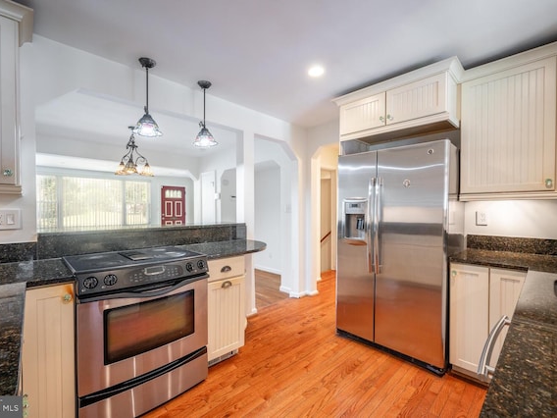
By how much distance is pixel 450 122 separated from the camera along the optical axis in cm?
216

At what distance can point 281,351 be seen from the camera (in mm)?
2393

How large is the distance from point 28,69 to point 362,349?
3.32 metres

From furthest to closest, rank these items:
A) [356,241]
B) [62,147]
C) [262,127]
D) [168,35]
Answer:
[62,147] → [262,127] → [356,241] → [168,35]

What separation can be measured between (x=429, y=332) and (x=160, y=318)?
78.2 inches

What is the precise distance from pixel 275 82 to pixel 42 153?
4090 mm

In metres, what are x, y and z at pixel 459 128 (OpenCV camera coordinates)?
(1.49, -0.67, 2.29)

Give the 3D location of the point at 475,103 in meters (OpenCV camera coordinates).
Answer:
(1.55, -0.83, 2.19)

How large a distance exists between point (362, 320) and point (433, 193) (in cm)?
128

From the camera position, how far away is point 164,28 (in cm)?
169

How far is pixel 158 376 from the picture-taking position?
170cm

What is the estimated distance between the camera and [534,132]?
1.95 m

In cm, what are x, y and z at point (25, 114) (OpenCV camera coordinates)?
(-167, -62, 172)

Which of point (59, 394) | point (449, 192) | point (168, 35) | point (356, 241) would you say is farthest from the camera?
point (356, 241)

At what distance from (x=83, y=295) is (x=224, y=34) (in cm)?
179

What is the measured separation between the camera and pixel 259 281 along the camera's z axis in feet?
15.5

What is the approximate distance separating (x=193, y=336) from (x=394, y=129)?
229cm

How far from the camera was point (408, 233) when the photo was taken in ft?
7.25

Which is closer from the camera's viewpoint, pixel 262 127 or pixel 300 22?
pixel 300 22

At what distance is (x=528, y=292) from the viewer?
1245 mm

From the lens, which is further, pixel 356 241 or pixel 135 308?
pixel 356 241

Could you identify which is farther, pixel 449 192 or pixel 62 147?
pixel 62 147

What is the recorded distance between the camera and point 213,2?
58.4 inches
